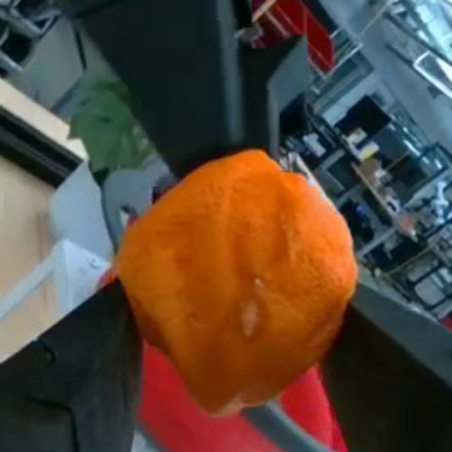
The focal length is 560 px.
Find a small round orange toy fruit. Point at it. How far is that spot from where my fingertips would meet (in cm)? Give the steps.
Where the fingertips would meet: pixel (224, 290), depth ~ 10.9 cm
Small round orange toy fruit: pixel (235, 264), depth ~ 8.4 cm
Forward = object depth - fingertip depth = 8.4 - 10.9 = -2.5 cm
Right of the fingertips ~ -0.1 cm
Down from the fingertips ~ -0.8 cm
Total distance = sqrt(forward**2 + right**2 + down**2) = sqrt((-2.5)**2 + (-0.1)**2 + (-0.8)**2) = 2.6 cm
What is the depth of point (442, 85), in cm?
543.3
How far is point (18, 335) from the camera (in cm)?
46.8
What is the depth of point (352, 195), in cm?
581.1
